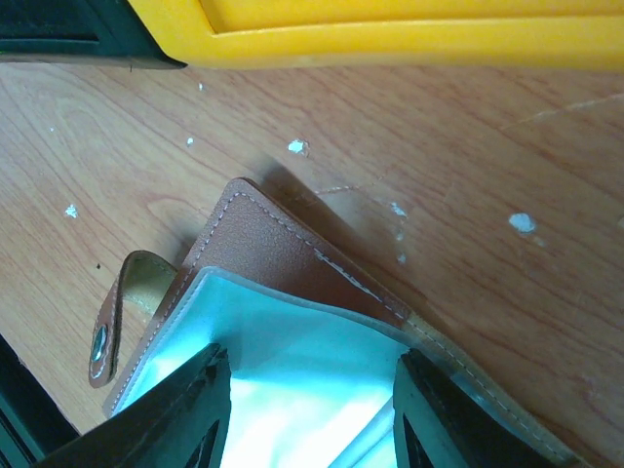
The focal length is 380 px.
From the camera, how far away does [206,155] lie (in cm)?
11.8

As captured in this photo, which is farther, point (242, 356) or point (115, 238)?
point (115, 238)

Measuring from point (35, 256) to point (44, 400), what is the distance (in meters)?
0.080

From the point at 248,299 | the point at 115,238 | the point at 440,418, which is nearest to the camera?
the point at 440,418

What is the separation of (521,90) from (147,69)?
10.9 centimetres

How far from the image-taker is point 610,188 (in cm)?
7.3

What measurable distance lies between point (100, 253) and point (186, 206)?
0.170 feet

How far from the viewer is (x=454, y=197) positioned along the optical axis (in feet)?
0.284

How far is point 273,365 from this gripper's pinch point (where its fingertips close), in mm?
18

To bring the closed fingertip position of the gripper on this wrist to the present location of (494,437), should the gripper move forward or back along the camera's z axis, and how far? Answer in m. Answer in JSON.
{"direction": "back", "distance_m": 0.041}

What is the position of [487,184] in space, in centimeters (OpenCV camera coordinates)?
(3.9, -1.0, 8.3)

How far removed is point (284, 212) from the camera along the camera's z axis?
10.4 cm

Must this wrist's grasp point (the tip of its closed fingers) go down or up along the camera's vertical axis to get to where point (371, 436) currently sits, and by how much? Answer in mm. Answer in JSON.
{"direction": "down", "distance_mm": 23}

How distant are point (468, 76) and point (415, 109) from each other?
0.042 ft

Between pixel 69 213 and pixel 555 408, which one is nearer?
pixel 555 408

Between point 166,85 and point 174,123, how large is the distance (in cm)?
1.2

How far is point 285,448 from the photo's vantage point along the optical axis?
0.115 metres

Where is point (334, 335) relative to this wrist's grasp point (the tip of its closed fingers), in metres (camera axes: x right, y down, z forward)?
(0.005, -0.005, 0.006)

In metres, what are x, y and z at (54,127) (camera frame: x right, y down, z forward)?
(-0.103, -0.042, 0.151)

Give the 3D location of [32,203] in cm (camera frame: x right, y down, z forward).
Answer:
(-12.3, -1.3, 16.6)

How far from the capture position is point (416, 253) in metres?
0.093

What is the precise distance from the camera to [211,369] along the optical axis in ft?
0.254

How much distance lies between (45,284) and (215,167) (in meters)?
0.115

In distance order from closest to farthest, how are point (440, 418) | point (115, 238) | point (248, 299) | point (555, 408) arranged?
1. point (440, 418)
2. point (555, 408)
3. point (248, 299)
4. point (115, 238)

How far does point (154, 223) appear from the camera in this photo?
133mm

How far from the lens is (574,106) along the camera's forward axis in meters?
0.074
